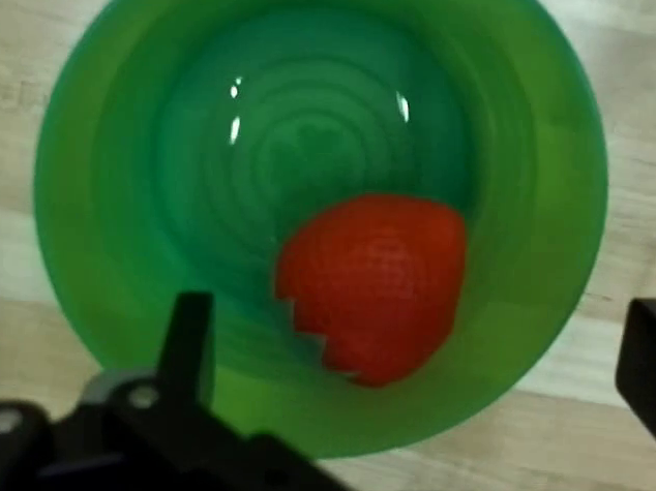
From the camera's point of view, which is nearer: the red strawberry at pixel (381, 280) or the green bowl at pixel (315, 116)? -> The red strawberry
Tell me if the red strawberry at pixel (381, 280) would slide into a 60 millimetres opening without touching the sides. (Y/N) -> Y
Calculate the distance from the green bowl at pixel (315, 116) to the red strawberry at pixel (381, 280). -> ~50 millimetres
